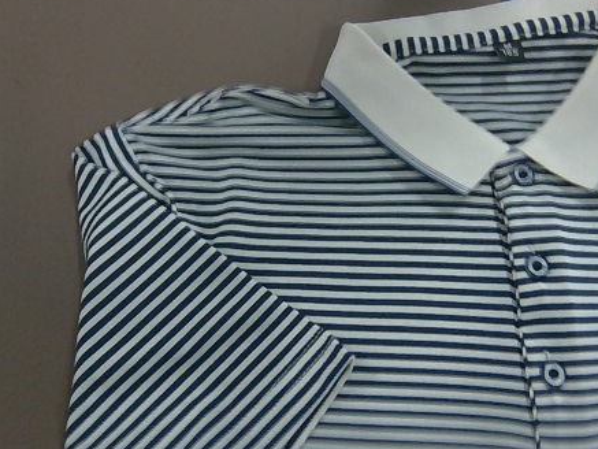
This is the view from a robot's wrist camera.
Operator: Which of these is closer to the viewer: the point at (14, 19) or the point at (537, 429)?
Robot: the point at (537, 429)
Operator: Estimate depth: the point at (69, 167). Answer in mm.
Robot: 329 mm
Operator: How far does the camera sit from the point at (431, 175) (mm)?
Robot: 317 mm
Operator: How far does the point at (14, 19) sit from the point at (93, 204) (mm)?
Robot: 130 mm
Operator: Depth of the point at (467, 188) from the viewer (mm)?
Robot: 313 mm
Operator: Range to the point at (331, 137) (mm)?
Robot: 333 mm
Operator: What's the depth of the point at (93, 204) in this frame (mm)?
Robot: 316 mm
